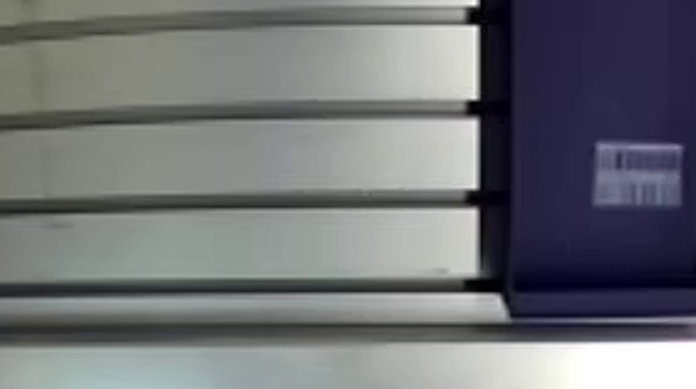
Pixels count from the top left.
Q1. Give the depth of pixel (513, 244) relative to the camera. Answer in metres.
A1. 0.496 m.

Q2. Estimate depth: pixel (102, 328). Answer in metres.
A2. 0.542 m.

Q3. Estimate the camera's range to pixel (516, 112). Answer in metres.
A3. 0.480 m.

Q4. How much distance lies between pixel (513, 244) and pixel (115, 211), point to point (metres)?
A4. 0.221 m.

